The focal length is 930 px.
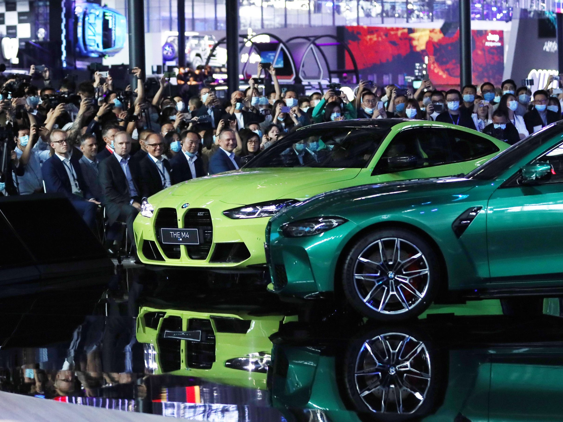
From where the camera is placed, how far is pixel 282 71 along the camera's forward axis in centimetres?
4591

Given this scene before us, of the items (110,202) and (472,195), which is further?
(110,202)

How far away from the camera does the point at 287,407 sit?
471cm

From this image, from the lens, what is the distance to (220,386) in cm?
516

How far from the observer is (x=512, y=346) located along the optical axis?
19.5 ft

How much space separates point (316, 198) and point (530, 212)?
1.62m

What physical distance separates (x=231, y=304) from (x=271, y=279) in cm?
71

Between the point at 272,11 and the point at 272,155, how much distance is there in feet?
174

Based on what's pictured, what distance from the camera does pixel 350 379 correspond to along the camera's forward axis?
530cm

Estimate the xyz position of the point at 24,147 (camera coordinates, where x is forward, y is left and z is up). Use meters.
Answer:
(11.50, 3.16, 0.78)

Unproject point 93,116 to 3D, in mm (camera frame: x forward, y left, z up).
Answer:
(13774, 2769, 1393)

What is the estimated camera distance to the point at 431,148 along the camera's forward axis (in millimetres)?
9331

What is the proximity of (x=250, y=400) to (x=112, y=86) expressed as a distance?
12834 millimetres

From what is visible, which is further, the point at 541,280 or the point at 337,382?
the point at 541,280

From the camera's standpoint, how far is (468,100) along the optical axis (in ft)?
54.2

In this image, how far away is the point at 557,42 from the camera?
1959 inches

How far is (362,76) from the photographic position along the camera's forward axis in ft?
181

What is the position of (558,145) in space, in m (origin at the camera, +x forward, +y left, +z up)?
(6.67, -1.98, 0.47)

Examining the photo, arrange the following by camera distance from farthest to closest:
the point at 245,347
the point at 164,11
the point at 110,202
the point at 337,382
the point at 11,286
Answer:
the point at 164,11 → the point at 110,202 → the point at 11,286 → the point at 245,347 → the point at 337,382

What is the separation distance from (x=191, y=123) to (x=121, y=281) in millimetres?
4483

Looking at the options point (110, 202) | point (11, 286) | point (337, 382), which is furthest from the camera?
point (110, 202)

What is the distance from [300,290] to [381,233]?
2.40 ft

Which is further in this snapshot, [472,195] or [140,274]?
[140,274]
